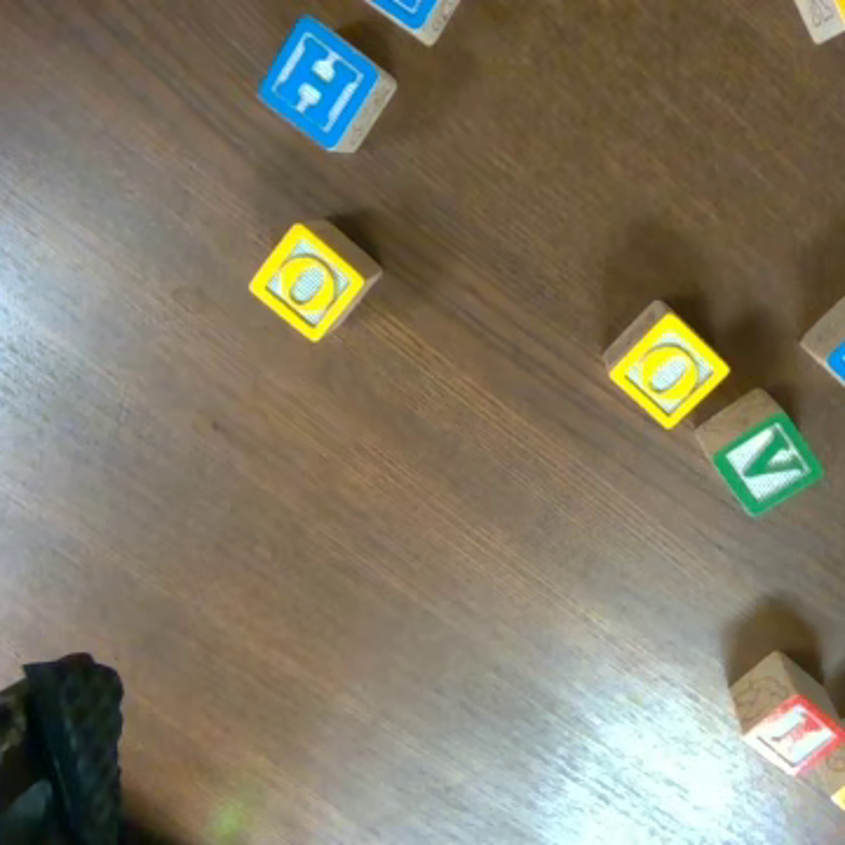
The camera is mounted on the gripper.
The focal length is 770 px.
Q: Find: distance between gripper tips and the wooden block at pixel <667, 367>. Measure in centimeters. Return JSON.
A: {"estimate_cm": 18.5}
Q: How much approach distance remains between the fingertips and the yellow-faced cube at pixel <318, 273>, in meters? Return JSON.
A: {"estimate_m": 0.187}
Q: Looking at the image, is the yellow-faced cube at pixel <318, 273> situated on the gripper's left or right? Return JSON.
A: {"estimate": "left"}
